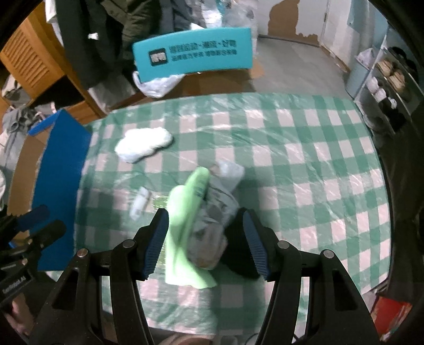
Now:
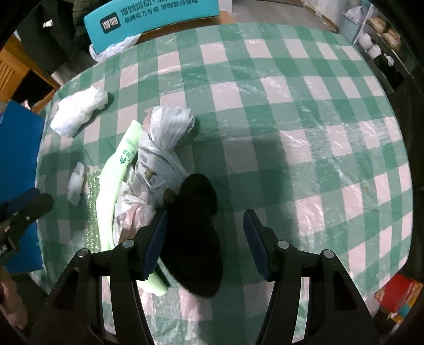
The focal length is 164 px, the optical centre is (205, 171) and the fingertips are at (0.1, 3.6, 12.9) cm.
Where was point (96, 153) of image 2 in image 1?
[159, 182]
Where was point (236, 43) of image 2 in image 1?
[270, 112]
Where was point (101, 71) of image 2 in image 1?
[161, 111]
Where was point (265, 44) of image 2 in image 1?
[290, 114]
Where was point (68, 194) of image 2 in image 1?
[131, 210]
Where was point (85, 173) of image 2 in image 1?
[149, 196]
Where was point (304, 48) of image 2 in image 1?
[317, 117]
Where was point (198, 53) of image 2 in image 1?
[244, 117]
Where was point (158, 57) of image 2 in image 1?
[213, 114]
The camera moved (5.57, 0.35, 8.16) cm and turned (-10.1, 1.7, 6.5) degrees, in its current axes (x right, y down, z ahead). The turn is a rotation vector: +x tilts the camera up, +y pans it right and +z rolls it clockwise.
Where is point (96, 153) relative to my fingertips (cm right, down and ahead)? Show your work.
Same point in image 1: (159, 182)
Lens distortion: too large to triangulate
Estimated depth: about 17.2 cm
Right of the camera: about -13.6 cm
Down from the camera: about -2.2 cm
Offset = (right, down, depth) - fingertips = (-13.6, -2.2, 17.2) - (0.1, 3.6, 12.9) = (-13.7, -5.8, 4.3) cm
Between the fingers? no
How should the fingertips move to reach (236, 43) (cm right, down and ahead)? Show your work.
Same point in image 1: (270, 112)
Lens distortion: too large to triangulate
Estimated depth: about 16.5 cm
Right of the camera: about 4.1 cm
Down from the camera: about -16.9 cm
Offset = (right, down, depth) - fingertips = (4.1, -16.9, 16.5) - (0.1, 3.6, 12.9) = (4.0, -20.5, 3.6) cm
Between the fingers? no
